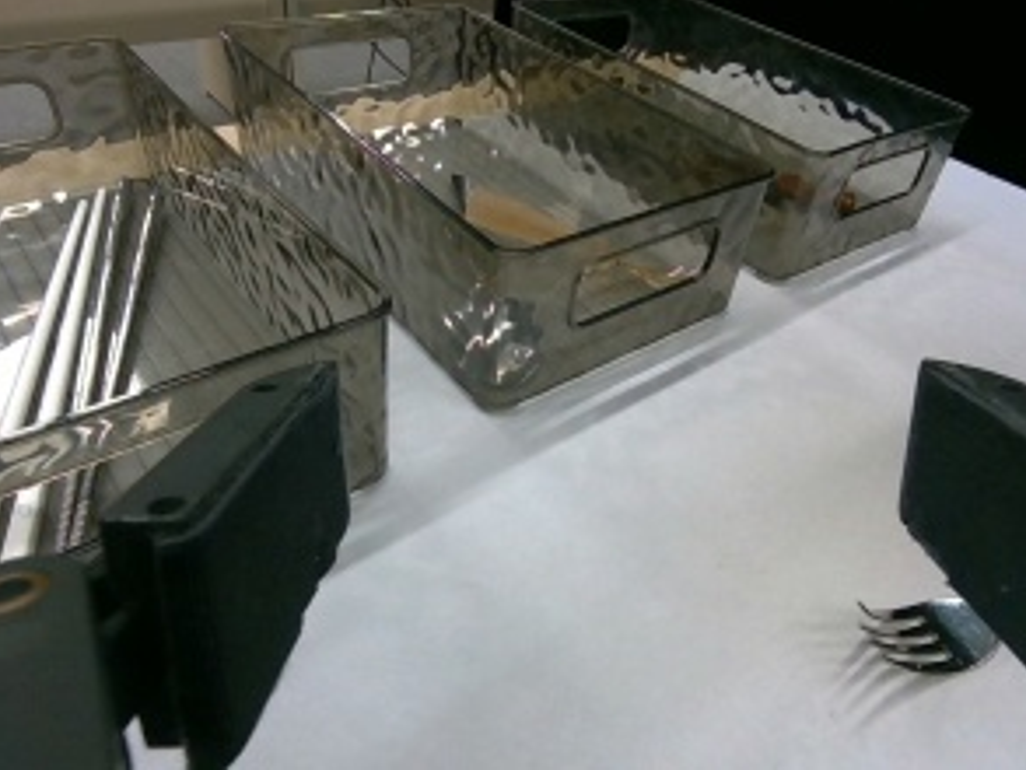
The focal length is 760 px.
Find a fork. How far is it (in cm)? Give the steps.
Pixel: (929, 635)
Endpoints: (927, 603), (927, 670)
Size in pixels = 670 - 603 = 67 px
True size ~ 2.2 cm
Depth = focal length * true size / size in pixels = 760 * 2.2 / 67 = 25.0 cm
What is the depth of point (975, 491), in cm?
8.4
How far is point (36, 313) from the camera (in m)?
0.32
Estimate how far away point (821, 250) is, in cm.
42.1
